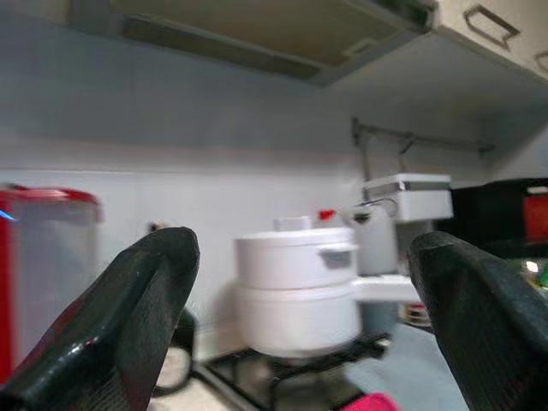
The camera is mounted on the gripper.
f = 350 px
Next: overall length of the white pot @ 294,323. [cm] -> Approximately 17.6 centimeters.
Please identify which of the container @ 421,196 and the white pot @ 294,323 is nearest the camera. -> The closer one is the white pot.
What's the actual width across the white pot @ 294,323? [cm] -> My estimate is 9.2 centimeters.
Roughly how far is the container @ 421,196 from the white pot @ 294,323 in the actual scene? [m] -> The distance is about 0.570 meters.
